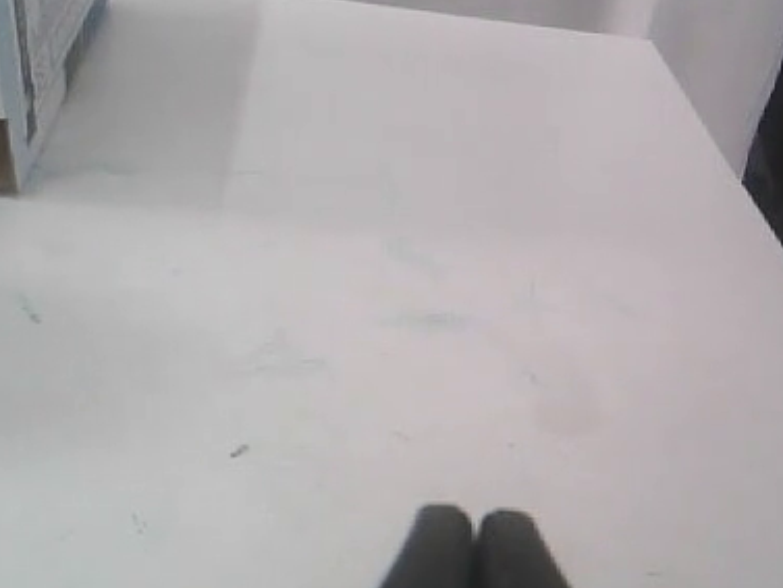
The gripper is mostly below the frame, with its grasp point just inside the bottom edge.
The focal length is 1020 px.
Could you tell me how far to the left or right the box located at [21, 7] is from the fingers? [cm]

left 18.2cm

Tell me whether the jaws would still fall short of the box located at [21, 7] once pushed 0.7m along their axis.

no

